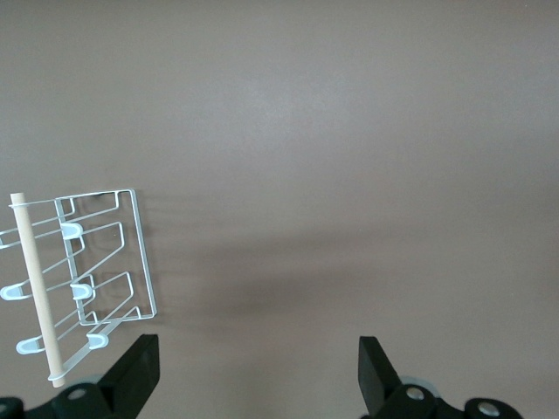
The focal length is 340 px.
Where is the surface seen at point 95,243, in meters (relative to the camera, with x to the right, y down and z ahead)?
(-0.325, 0.054, 0.586)

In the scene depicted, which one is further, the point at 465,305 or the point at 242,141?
the point at 465,305

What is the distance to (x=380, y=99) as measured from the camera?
54.4 cm

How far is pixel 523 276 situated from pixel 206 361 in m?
0.585

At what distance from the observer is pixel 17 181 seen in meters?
0.569

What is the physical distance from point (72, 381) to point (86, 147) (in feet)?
1.419

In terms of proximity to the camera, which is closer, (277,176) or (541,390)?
(277,176)

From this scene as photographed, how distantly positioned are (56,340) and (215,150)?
0.347 metres

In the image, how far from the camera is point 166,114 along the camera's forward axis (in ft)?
1.804

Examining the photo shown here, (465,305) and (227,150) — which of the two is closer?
(227,150)

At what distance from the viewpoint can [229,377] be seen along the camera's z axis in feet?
2.040

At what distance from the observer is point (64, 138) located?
1.827 ft

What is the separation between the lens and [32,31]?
532 millimetres

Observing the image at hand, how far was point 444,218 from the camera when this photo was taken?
573 mm

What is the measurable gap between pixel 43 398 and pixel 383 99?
0.815 m

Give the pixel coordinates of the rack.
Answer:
(97, 271)

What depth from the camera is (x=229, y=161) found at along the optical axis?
0.561 meters

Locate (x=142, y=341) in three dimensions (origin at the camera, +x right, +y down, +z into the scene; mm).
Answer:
(-63, 59, 153)
